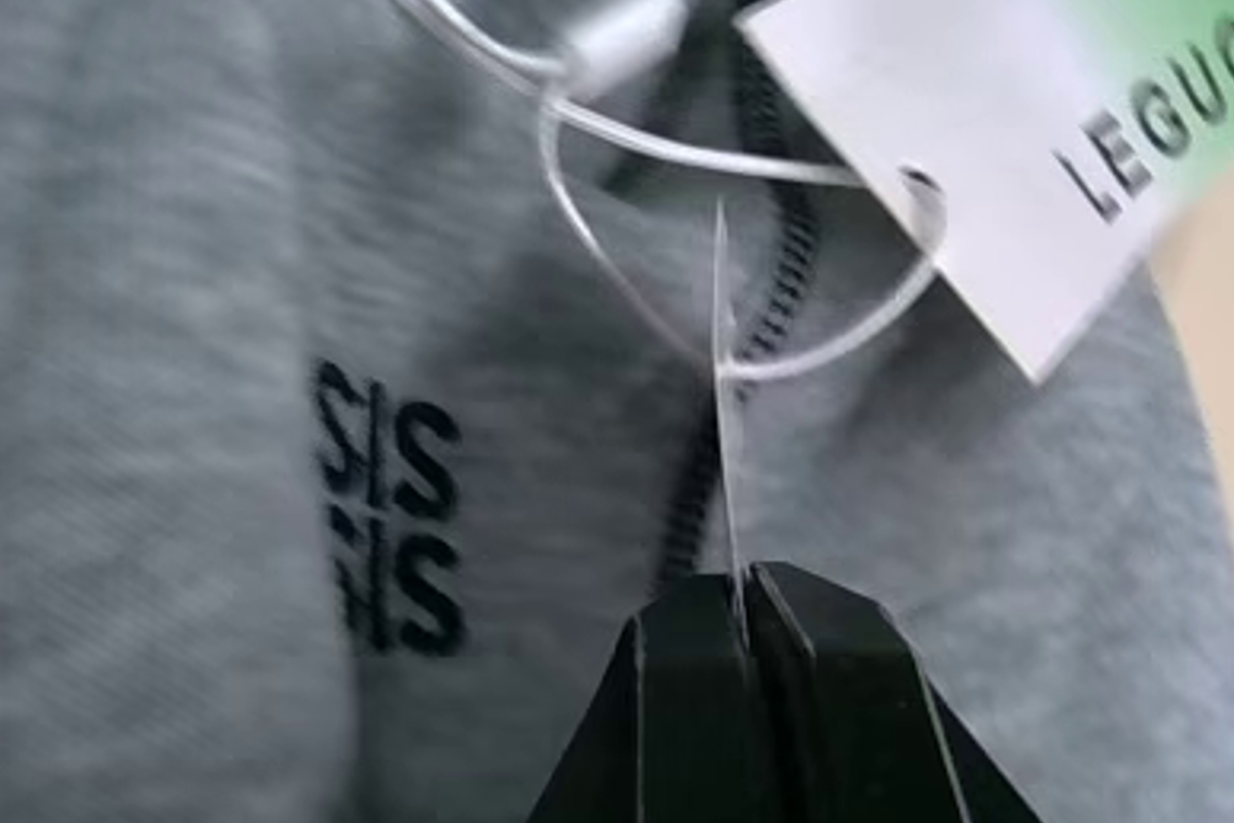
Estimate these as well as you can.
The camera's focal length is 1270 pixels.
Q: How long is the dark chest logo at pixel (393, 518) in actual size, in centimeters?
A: 2.1 cm
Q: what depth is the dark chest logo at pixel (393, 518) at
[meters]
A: 0.096 m
